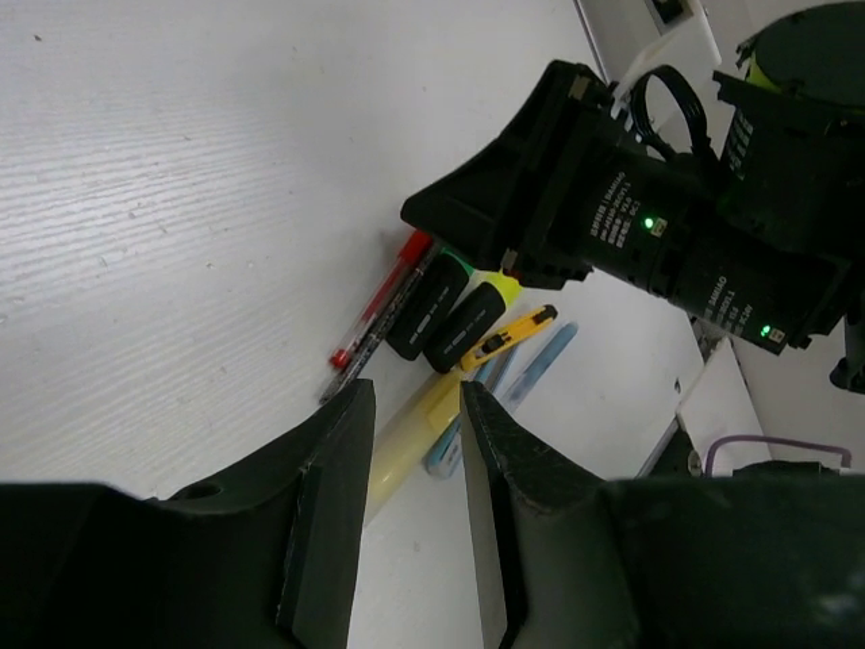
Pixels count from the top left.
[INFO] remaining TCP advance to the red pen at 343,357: 9.2cm
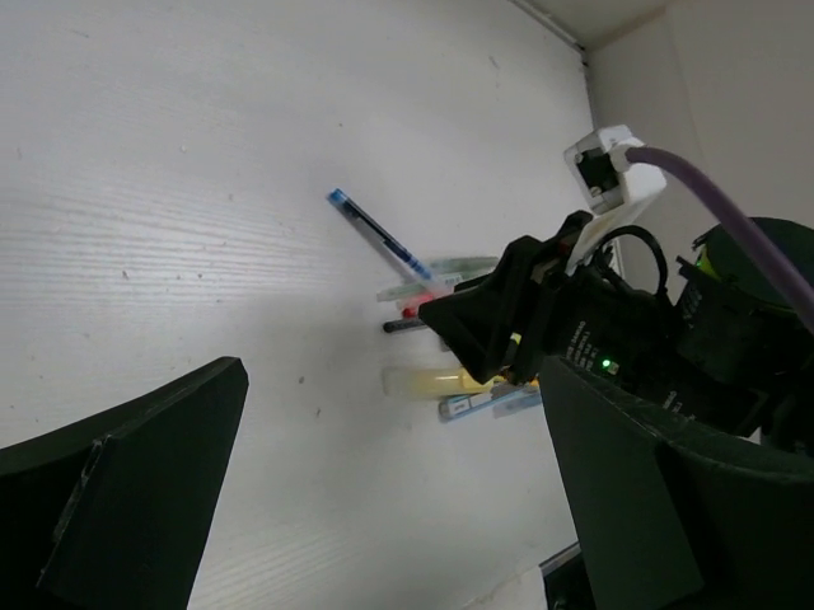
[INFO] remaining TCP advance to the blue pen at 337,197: 24.2cm
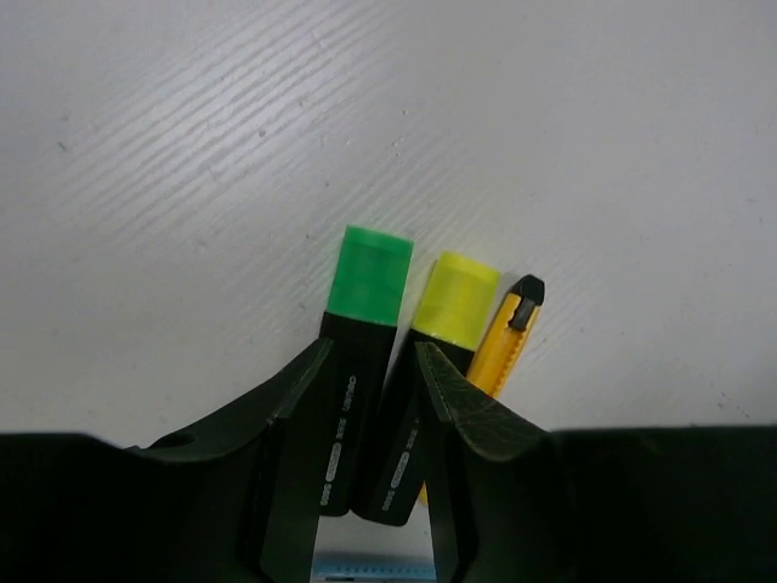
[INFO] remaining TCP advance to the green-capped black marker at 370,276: 2.9cm
